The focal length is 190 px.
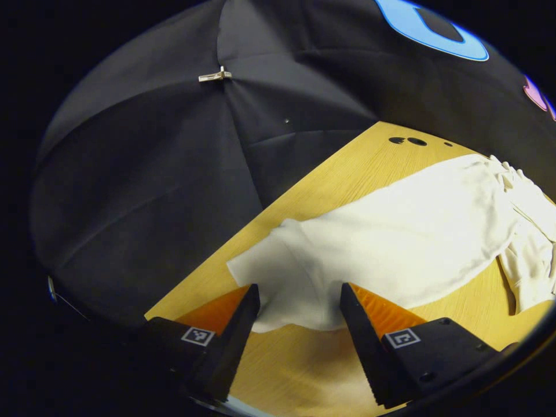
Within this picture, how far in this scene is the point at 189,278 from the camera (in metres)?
0.17

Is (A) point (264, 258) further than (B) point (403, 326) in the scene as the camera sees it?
Yes

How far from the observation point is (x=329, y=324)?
11.4 centimetres

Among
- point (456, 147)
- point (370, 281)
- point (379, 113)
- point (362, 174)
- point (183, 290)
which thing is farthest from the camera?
point (379, 113)

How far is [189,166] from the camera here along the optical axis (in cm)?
46.0

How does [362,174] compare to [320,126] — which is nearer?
[362,174]

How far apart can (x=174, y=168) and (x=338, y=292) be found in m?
0.49

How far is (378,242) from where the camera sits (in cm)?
15.9

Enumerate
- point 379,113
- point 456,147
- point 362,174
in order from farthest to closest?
1. point 379,113
2. point 456,147
3. point 362,174

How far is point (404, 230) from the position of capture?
164 millimetres

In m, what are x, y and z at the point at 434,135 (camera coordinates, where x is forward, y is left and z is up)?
(0.387, -0.483, 0.276)

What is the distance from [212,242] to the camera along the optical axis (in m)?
0.59

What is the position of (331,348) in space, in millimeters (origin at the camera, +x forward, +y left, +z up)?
(99, -36, -123)

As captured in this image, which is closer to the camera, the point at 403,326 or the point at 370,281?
the point at 403,326

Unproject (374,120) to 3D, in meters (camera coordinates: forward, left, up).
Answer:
(0.491, -0.307, 0.338)

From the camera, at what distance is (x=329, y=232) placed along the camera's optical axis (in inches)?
7.05

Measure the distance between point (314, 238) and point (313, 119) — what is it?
50.5 centimetres

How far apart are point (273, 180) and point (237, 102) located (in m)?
0.32

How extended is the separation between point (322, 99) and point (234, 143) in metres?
0.32

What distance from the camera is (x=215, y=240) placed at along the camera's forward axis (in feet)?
1.95

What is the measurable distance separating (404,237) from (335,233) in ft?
0.25

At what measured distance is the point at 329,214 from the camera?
19.9 centimetres

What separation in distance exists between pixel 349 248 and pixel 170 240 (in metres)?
0.52
